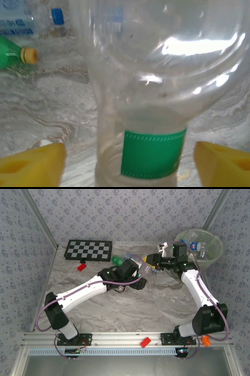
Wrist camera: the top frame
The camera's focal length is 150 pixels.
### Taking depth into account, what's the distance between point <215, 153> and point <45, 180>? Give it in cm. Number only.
8.3

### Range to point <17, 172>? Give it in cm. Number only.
6.0

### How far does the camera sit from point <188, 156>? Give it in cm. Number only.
32.5

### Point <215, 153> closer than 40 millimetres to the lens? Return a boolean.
False

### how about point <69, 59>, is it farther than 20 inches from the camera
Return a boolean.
False

